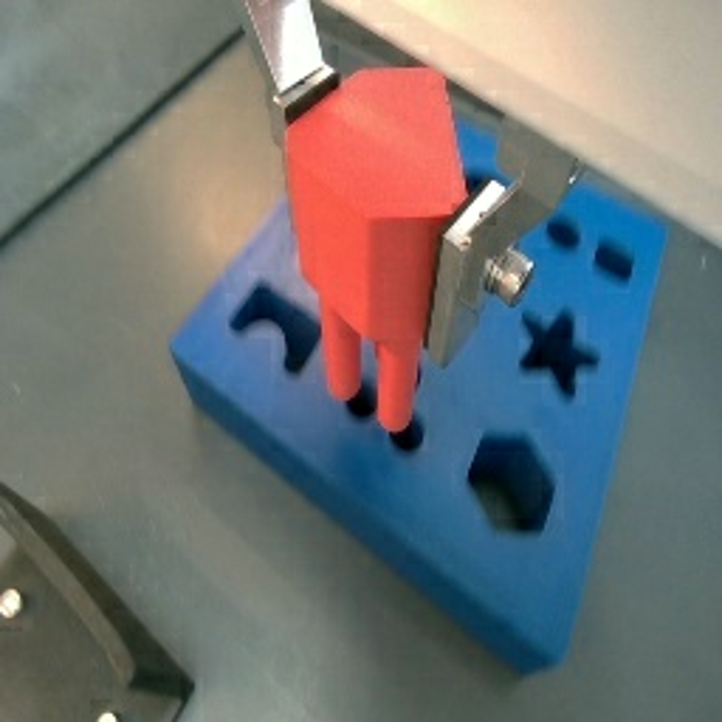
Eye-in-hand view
1. From where the camera stands, is pixel (153, 277) or the blue board located at (311, 452) closer?
The blue board located at (311, 452).
2. Pixel (215, 224) or pixel (678, 650), farther from camera?
Pixel (215, 224).
3. Quick check: how far is pixel (153, 277) from the blue board located at (311, 452)?
18.9 cm.
4. Along the viewing direction, how far away is pixel (57, 517)?
25.6 cm.
5. Please identify which of pixel (274, 294) and pixel (322, 125) is nearest the camera.
Pixel (322, 125).
6. What is the depth value of pixel (720, 540)?
25.4 cm.
